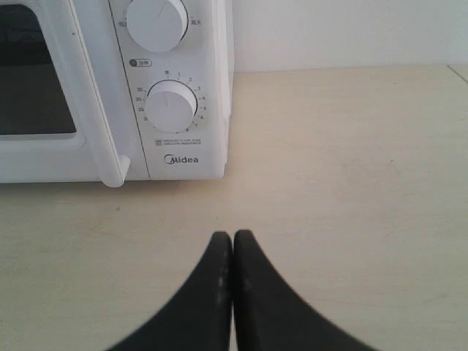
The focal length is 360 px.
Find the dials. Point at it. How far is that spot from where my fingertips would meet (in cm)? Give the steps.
Where the fingertips would meet: pixel (231, 255), depth ≈ 12.0 cm
Dials: pixel (171, 104), depth ≈ 31.9 cm
Forward = object depth - fingertip depth = 31.9 - 12.0 = 19.9 cm
Right of the fingertips ≈ -5.4 cm
Down from the fingertips ≈ -8.1 cm
Straight-line distance = sqrt(forward^2 + right^2 + down^2) = sqrt(19.9^2 + (-5.4)^2 + (-8.1)^2) = 22.2 cm
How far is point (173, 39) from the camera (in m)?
0.284
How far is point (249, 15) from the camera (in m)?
0.610
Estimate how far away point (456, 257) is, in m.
0.313
